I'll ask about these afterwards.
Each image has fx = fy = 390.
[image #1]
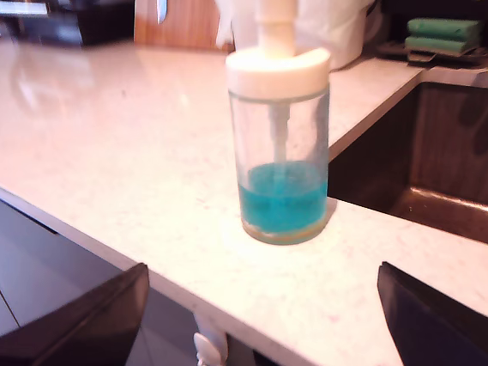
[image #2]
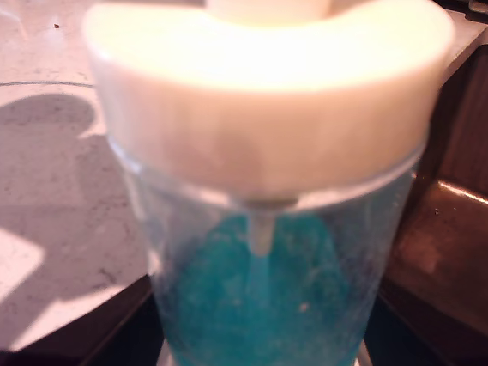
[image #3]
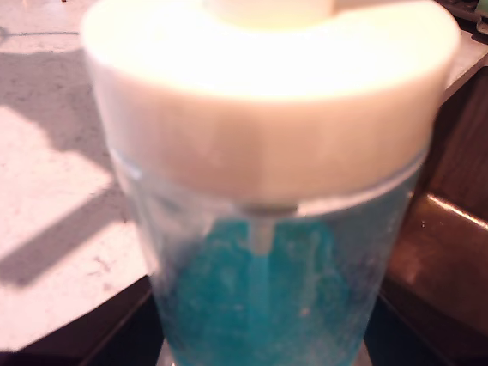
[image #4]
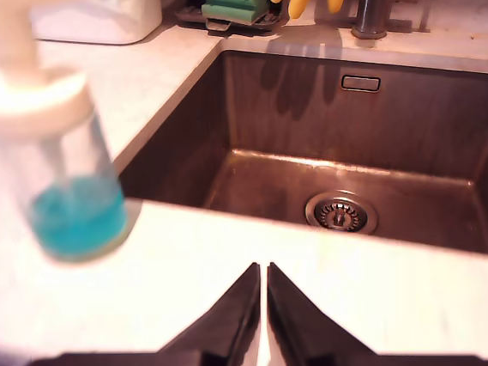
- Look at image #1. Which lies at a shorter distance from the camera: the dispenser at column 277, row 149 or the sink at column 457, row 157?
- the dispenser
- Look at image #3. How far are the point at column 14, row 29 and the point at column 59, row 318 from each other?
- 29.2cm
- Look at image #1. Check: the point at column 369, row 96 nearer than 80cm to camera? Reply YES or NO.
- YES
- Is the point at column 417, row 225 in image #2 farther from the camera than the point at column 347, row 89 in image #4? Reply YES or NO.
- NO
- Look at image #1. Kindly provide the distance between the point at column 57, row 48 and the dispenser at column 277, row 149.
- 97.9cm
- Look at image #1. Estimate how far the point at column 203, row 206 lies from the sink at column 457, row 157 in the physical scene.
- 48.8cm
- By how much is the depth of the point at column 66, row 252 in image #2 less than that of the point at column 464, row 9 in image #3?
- 28.8cm
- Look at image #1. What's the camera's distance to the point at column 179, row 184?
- 34.7cm
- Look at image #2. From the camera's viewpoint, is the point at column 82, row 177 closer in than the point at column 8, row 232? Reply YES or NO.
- NO
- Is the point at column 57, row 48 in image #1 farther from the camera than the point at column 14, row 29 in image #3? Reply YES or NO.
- YES
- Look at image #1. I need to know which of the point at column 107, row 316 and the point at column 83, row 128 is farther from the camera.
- the point at column 83, row 128
